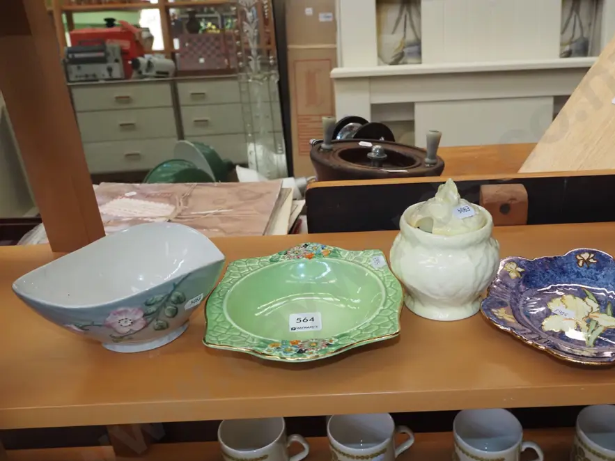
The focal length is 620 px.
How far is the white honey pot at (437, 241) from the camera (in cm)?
52.1
